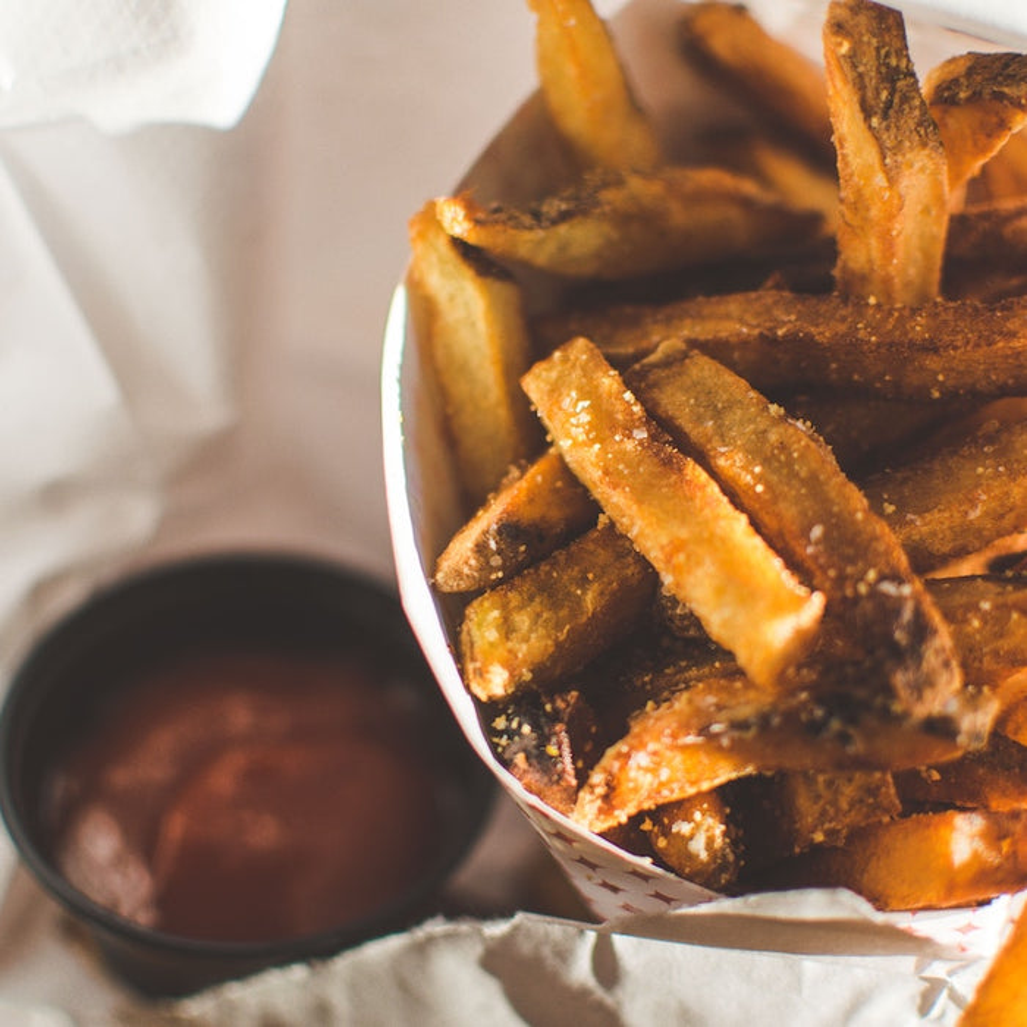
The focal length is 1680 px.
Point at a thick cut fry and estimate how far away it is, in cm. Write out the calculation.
Pixel: (744, 746)
Endpoints: (594, 766), (985, 719)
Size in the image = sqrt((985 - 594)**2 + (766 - 719)**2) = 394 px
Actual size ~ 5.6 cm
Distance = focal length * actual size / size in the image = 1680 * 5.6 / 394 = 23.9 cm
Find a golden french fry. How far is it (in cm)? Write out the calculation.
Pixel: (636, 222)
Endpoints: (445, 228), (820, 219)
Size in the image = sqrt((820 - 445)**2 + (228 - 219)**2) = 375 px
Actual size ~ 6.4 cm
Distance = focal length * actual size / size in the image = 1680 * 6.4 / 375 = 28.7 cm
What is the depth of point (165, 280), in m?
0.340
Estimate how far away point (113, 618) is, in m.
0.377
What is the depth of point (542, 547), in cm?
26.3
